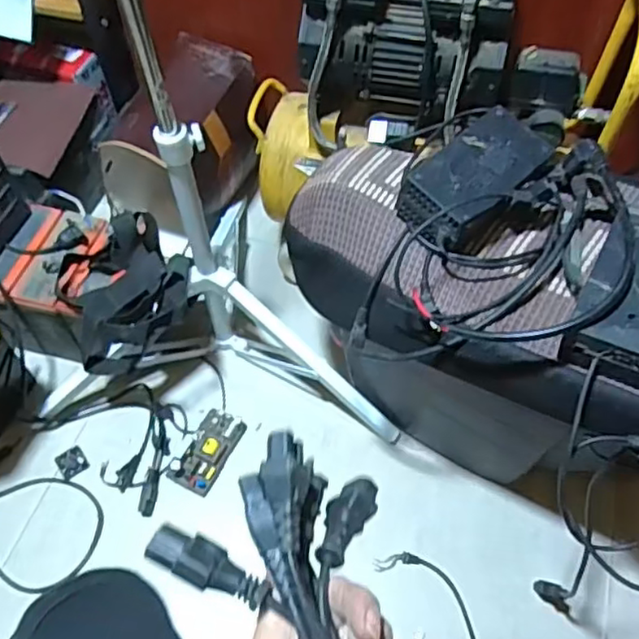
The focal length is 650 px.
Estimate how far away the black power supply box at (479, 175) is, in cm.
71.8
